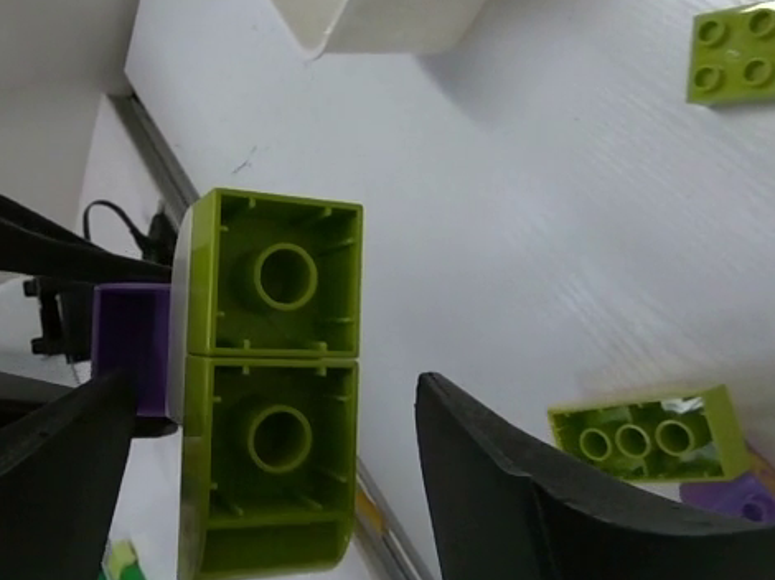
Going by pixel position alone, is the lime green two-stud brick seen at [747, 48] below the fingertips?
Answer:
no
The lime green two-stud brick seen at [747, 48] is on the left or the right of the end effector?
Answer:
right
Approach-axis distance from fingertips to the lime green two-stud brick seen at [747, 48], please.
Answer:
5.2 inches
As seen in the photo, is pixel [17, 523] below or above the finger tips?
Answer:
below
